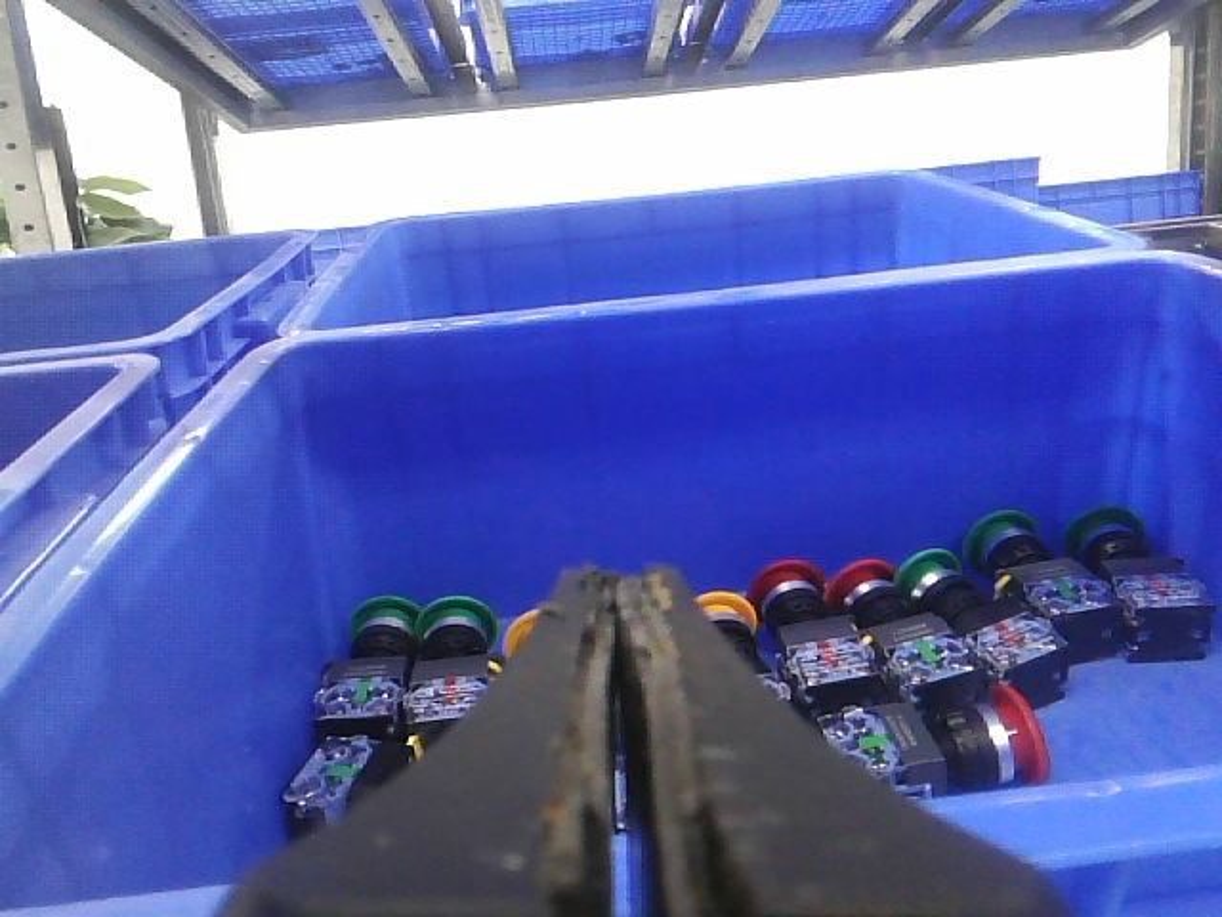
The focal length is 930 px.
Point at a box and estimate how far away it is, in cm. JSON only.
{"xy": [863, 224], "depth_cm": 75.0}
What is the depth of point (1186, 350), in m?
0.424
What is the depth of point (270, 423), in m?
0.385
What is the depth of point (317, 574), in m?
0.425
